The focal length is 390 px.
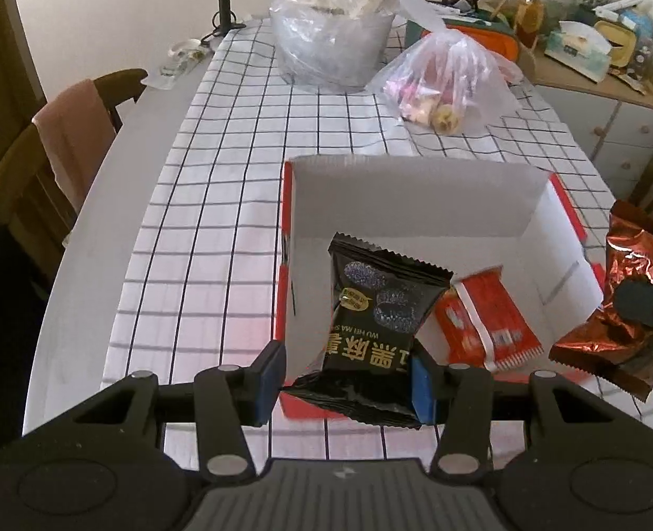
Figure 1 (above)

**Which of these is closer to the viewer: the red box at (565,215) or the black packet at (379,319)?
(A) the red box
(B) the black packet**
(B) the black packet

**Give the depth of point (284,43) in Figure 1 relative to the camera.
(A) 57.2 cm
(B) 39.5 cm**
(A) 57.2 cm

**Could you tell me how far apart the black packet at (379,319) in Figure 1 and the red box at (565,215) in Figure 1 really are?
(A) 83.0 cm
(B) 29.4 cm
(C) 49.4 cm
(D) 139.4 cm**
(B) 29.4 cm

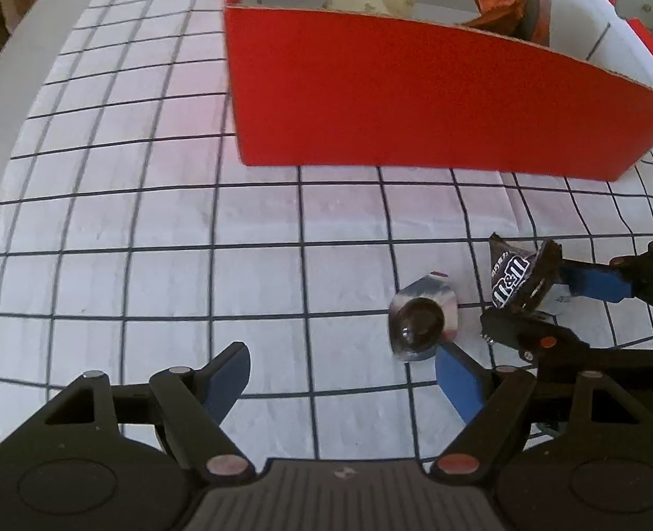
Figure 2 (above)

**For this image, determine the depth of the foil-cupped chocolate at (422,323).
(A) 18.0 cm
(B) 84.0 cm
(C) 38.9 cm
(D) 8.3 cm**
(A) 18.0 cm

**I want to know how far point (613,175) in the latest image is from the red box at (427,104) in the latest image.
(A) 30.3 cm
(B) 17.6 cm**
(B) 17.6 cm

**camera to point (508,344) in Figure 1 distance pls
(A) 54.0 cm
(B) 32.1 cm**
(B) 32.1 cm

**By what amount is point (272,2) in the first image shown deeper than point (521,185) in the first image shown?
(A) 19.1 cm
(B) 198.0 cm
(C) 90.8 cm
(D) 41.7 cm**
(A) 19.1 cm

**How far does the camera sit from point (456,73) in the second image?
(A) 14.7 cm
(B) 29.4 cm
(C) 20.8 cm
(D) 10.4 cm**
(A) 14.7 cm

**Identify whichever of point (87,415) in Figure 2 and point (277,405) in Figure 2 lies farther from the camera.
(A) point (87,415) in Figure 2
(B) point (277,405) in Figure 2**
(B) point (277,405) in Figure 2

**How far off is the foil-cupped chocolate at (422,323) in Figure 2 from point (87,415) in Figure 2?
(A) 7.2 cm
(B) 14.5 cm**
(B) 14.5 cm

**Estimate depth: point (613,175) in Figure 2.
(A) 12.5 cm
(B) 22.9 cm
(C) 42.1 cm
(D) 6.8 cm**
(B) 22.9 cm

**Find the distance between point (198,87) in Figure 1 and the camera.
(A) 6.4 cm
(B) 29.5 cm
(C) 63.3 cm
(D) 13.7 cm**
(C) 63.3 cm

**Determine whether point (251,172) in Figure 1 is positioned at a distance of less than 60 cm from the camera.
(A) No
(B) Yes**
(B) Yes

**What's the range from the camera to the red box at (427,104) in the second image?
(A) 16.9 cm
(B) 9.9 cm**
(A) 16.9 cm

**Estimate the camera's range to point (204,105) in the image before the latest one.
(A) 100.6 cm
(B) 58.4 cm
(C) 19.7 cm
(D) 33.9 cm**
(B) 58.4 cm

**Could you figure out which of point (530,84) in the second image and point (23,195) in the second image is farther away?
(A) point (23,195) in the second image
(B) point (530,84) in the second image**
(A) point (23,195) in the second image

